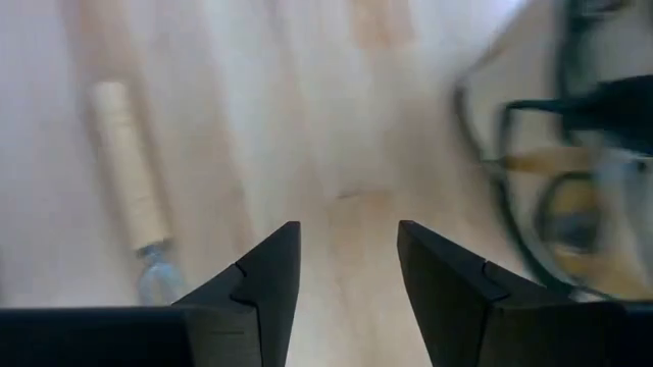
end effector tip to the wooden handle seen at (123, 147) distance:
0.154 m
